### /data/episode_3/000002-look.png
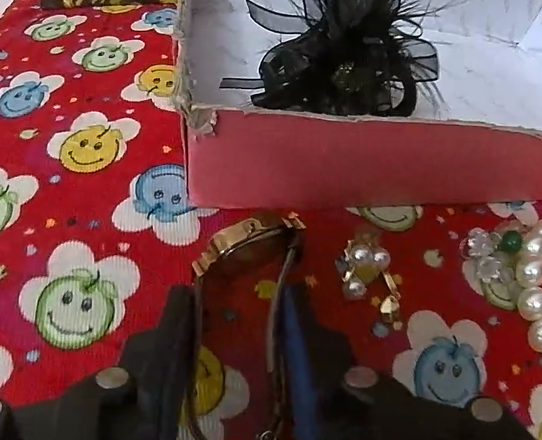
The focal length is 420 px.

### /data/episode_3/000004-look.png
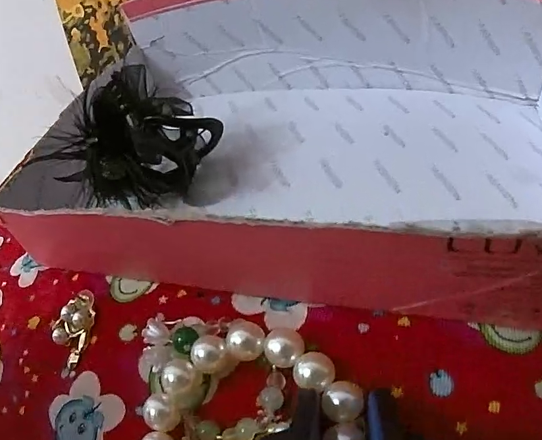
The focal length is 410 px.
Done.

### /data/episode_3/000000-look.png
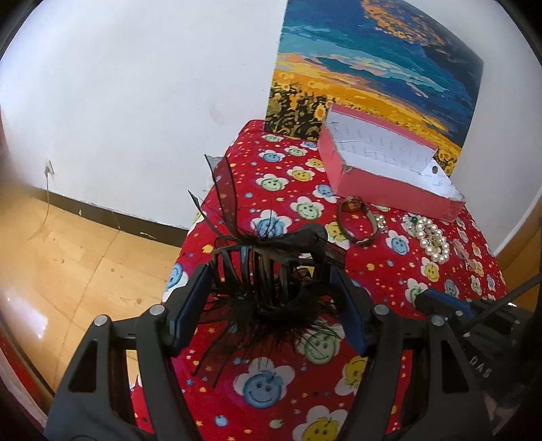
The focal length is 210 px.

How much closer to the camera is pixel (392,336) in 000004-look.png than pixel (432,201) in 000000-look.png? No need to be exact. 12 cm
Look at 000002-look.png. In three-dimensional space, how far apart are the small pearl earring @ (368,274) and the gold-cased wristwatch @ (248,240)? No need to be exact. 5 cm
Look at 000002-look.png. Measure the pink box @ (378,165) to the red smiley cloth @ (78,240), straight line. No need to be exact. 11 cm
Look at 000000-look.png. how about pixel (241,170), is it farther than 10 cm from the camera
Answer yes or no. yes
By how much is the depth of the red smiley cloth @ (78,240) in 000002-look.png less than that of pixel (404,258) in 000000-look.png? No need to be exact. 7 cm
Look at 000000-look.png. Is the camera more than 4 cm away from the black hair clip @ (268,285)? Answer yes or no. yes
